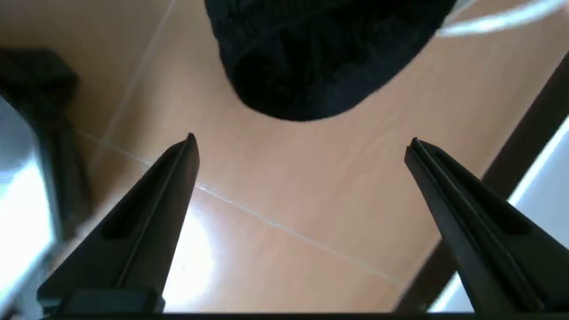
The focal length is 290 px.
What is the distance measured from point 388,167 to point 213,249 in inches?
17.51

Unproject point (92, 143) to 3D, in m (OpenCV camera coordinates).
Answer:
(-0.380, -0.036, 0.565)

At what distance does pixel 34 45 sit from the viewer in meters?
0.53

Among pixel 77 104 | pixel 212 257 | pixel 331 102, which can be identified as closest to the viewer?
pixel 331 102

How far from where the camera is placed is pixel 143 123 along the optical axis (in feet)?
1.90

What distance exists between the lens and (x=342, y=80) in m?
0.28

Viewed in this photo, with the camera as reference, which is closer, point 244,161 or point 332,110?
point 332,110

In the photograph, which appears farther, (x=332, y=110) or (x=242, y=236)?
(x=242, y=236)

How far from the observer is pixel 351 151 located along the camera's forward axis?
2.167ft

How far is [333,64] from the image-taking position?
0.28 meters

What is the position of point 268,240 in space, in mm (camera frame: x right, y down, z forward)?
(-39, 182, 672)

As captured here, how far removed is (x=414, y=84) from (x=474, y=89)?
158mm

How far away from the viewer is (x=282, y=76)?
303 mm

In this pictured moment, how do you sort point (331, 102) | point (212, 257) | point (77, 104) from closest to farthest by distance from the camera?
point (331, 102)
point (77, 104)
point (212, 257)

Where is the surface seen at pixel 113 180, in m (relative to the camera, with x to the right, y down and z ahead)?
(-0.349, 0.037, 0.585)

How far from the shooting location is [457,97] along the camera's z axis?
68.2 centimetres

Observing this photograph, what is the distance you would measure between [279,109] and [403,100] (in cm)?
43.3

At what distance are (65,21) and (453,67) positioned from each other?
80.8 cm

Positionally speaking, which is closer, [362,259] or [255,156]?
[255,156]

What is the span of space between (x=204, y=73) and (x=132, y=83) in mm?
138

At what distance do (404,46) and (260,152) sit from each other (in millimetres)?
411

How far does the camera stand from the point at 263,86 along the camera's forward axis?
1.026 feet

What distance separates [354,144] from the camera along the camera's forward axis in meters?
0.66
